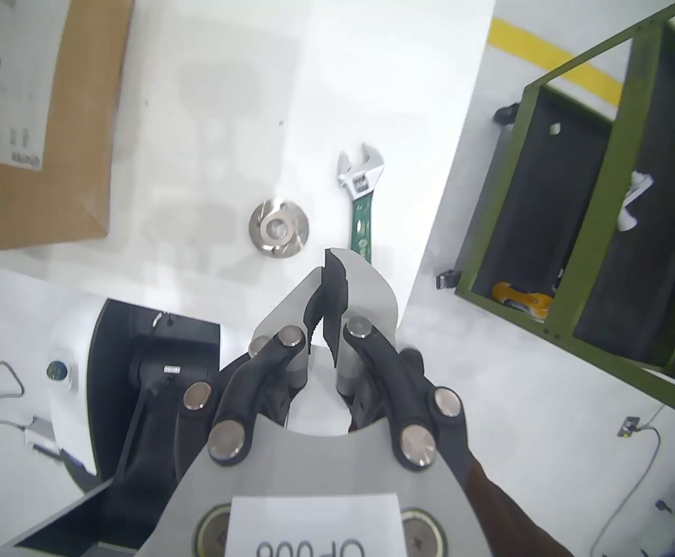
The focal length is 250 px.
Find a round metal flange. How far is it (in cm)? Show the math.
Location: (277, 225)
Opposite edges: (278, 198), (278, 258)
Apparent size = 258 - 198 = 60 px
Actual size ~ 5.8 cm
Distance from the camera = focal length * actual size / apparent size = 250 * 5.8 / 60 = 24.2 cm
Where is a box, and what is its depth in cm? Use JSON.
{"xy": [61, 58], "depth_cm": 15.0}
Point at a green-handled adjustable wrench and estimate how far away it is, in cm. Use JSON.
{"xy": [362, 179], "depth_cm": 23.5}
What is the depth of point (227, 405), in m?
0.07
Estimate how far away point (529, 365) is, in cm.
100.0
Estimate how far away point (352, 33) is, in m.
0.21
